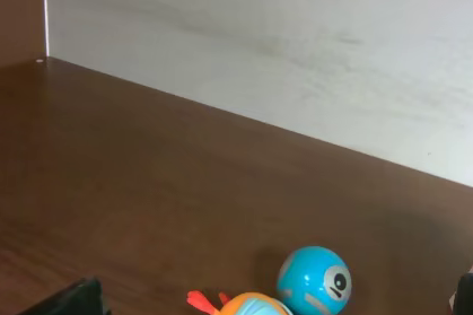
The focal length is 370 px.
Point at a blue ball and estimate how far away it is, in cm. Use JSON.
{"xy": [314, 277], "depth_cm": 27.1}
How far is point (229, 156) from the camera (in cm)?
50.7
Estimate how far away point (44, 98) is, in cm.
52.7
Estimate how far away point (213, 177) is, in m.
0.450
